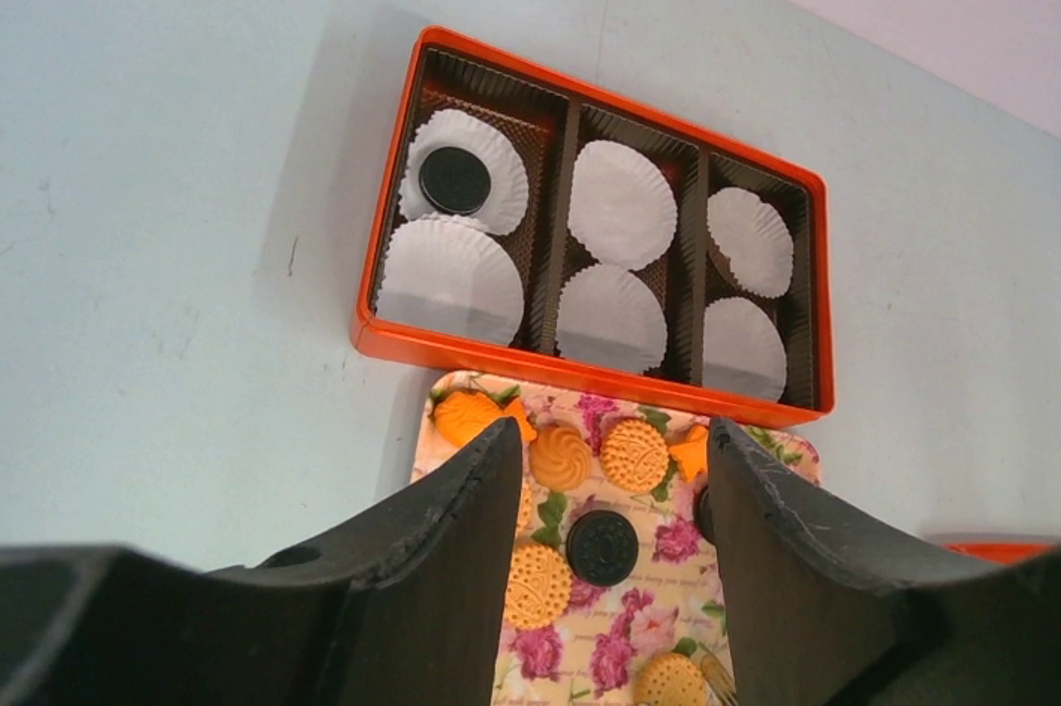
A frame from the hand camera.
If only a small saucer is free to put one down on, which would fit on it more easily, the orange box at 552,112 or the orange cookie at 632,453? the orange cookie
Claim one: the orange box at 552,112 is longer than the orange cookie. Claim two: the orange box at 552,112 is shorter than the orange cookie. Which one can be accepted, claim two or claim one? claim one
